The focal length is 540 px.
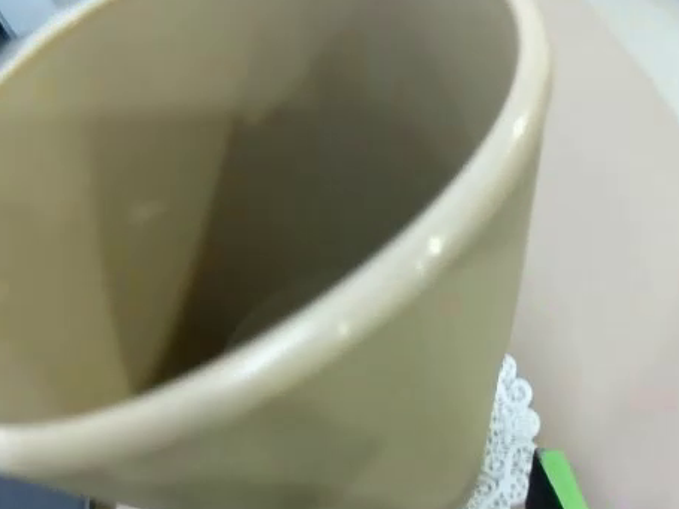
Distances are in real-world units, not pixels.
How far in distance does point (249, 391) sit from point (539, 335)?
16.6cm

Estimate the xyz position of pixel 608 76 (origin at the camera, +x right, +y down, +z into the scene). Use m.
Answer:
(0.148, -0.103, 0.268)

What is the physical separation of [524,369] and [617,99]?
166 millimetres

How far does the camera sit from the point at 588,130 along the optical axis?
246mm

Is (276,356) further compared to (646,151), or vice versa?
(646,151)

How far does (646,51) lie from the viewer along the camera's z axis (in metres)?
1.542

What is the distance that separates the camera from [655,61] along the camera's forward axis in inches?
59.24

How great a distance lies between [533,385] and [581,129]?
0.140 m

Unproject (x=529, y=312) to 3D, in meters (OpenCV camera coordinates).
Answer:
(0.072, 0.022, 0.197)

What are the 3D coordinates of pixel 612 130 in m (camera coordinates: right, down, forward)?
(0.135, -0.065, 0.243)

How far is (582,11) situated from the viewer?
313 millimetres

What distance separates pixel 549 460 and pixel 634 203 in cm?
14.4

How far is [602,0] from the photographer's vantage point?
1782 millimetres

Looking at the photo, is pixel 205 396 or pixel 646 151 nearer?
pixel 205 396

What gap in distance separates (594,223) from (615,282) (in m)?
0.031

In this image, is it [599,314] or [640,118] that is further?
[640,118]

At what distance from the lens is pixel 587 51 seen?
0.286 m

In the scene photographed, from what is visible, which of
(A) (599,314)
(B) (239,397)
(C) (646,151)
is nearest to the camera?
(B) (239,397)

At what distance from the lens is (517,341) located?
191mm

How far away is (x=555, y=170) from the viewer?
0.235 meters

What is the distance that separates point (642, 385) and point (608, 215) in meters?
0.079

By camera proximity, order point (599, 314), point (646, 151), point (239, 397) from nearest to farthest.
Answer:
1. point (239, 397)
2. point (599, 314)
3. point (646, 151)

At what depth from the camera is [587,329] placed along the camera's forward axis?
0.186 metres
